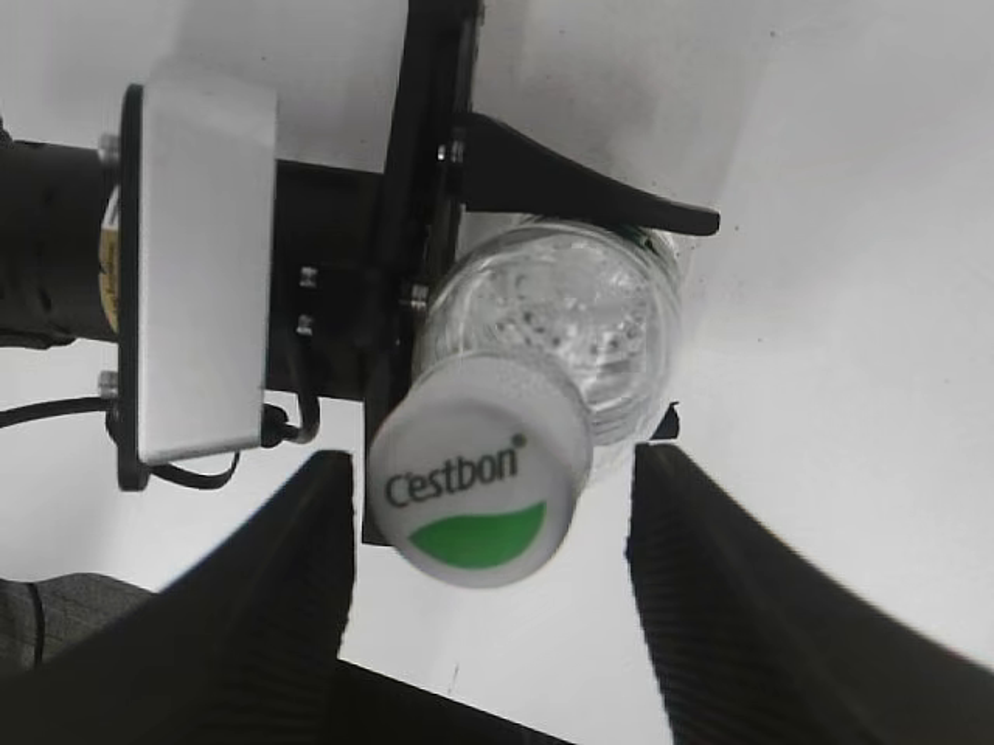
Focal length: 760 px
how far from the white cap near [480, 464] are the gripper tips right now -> roughly 16 millimetres
